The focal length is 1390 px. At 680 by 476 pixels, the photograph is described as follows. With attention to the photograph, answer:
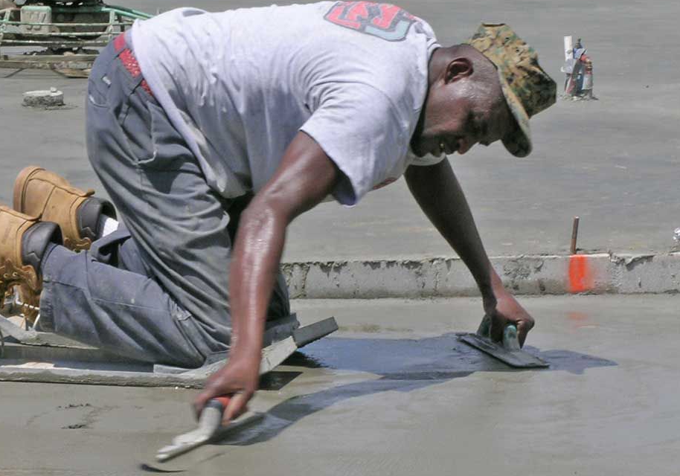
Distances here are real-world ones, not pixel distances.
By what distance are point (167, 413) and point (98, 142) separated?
2.58 ft

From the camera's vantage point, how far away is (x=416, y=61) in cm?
334

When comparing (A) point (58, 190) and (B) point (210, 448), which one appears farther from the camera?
(A) point (58, 190)

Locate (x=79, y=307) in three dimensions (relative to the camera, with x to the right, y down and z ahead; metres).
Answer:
(-0.72, 0.19, 3.85)

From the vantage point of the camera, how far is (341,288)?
485cm

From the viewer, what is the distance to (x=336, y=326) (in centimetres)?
412

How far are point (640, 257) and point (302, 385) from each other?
1565mm

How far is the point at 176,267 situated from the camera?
3747 mm

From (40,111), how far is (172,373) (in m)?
4.91

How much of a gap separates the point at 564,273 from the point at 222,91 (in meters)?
1.74

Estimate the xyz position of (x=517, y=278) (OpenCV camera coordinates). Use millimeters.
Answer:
(615, 140, 4854)

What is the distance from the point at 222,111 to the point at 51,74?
7012mm

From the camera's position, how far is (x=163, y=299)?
148 inches

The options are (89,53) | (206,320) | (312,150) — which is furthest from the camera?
(89,53)

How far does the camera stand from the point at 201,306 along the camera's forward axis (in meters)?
3.74

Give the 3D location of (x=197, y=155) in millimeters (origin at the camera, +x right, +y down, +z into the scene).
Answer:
(-380, -221, 3706)

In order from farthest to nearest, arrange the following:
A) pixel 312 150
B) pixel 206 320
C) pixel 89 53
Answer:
1. pixel 89 53
2. pixel 206 320
3. pixel 312 150

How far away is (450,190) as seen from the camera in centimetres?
398

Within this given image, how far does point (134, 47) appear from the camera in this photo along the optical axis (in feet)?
12.3

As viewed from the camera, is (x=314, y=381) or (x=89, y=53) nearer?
(x=314, y=381)

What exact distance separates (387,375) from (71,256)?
0.96m

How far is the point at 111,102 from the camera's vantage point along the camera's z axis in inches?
148
